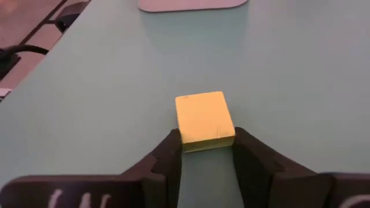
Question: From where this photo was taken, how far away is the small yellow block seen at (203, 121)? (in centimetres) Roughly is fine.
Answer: 10 centimetres

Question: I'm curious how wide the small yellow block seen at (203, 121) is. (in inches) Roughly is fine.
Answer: 1 inch

